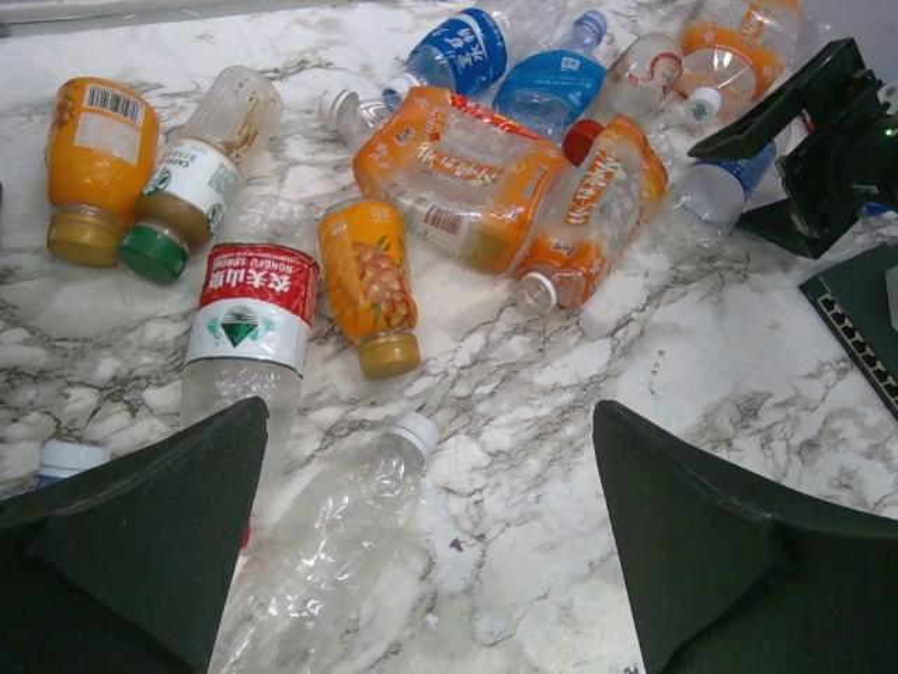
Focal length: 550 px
Imagine arms parked at each side of the frame. Which arm, right or left, would need to stretch more to reach the orange bottle located at (104, 129)?
(A) left
(B) right
=> (B)
Which way, right or left, should the robot turn its wrist to bring the orange bottle located at (104, 129) to the middle of the picture?
(A) right
(B) left
=> (B)
